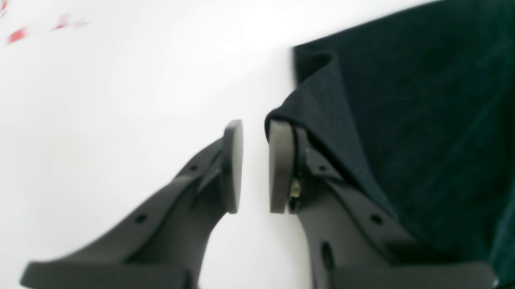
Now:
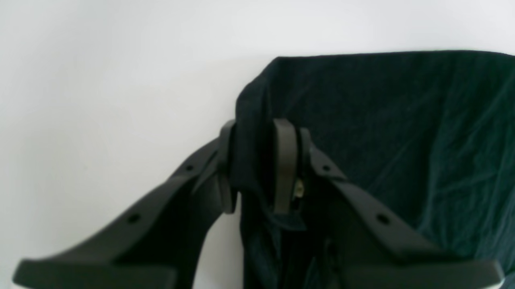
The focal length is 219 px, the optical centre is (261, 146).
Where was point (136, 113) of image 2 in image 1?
[196, 122]
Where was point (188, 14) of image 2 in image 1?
[220, 33]
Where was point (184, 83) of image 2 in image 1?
[225, 92]
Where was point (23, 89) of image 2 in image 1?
[128, 117]
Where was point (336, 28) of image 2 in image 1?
[366, 0]
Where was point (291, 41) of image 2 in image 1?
[316, 29]
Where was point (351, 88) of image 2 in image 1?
[395, 61]
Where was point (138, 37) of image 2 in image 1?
[188, 63]
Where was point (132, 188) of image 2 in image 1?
hidden
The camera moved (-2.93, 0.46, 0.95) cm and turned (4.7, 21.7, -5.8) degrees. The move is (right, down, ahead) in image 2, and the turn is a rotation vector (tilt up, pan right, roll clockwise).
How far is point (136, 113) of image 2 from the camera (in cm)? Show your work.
Same point in image 1: (196, 122)
Lens distortion: small
With the camera's turn undone = (196, 122) rotated by (-4.7, -21.7, 5.8) degrees = (92, 124)
Parallax in x = 92 - 136 = -44 px
Pixels from centre = 92 - 261 = -169 px
Depth = (focal length * move right - pixels from centre * move ahead) / parallax = (219 * (-2.93) - (-169) * 0.95) / (-44) = (-641.67 - (-160.55)) / (-44) = -481.12 / (-44) = 10.9 cm
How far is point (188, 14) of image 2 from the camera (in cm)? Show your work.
Same point in image 1: (220, 33)
Lens distortion: small
With the camera's turn undone = (220, 33) rotated by (-4.7, -21.7, 5.8) degrees = (140, 32)
Parallax in x = 140 - 188 = -48 px
Pixels from centre = 140 - 261 = -121 px
Depth = (focal length * move right - pixels from centre * move ahead) / parallax = (219 * (-2.93) - (-121) * 0.95) / (-48) = (-641.67 - (-114.95)) / (-48) = -526.72 / (-48) = 11.0 cm
